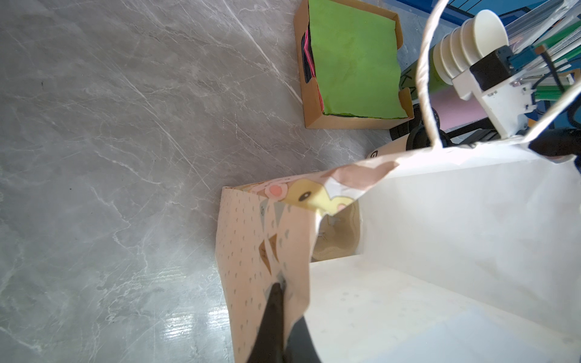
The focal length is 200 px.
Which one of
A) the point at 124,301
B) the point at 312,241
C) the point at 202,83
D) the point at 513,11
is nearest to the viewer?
the point at 312,241

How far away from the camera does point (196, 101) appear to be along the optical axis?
1.025 ft

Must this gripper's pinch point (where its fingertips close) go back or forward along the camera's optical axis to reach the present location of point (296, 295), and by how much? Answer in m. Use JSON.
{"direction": "back", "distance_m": 0.025}

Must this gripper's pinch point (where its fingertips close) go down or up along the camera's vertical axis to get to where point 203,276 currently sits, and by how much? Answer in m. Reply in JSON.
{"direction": "down", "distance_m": 0.079}

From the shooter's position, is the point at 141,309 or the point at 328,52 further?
the point at 328,52

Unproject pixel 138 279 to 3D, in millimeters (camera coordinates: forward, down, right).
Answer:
(263, 123, -189)

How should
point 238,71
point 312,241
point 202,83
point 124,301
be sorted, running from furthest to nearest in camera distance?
point 238,71
point 202,83
point 124,301
point 312,241

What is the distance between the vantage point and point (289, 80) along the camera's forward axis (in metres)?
0.373

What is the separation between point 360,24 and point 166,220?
18.02 inches

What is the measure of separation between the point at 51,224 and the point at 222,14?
0.369 m

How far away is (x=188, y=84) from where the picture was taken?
31.1 cm

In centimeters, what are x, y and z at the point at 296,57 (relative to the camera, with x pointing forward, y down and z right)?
(38.4, -21.3, 2.4)

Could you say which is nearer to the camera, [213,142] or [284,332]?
[284,332]

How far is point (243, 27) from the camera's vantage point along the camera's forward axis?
1.159ft

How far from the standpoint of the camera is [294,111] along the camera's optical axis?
36.9 cm

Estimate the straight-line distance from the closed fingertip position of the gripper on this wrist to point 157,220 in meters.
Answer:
0.251

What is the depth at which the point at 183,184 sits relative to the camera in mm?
293

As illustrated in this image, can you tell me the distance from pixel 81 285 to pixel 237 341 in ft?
0.802

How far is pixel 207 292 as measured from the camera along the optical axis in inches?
11.37

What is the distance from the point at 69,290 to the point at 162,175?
0.522 feet

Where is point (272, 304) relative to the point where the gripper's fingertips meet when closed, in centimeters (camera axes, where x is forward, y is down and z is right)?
(-1.7, -0.5, -0.4)

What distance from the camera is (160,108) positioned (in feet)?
0.966

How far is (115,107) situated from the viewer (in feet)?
0.902

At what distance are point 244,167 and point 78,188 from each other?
0.206 m

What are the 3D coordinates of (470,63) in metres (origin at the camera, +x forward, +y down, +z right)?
(0.333, -0.177, 0.307)

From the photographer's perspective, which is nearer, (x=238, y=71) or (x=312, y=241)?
(x=312, y=241)

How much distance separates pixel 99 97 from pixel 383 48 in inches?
18.80
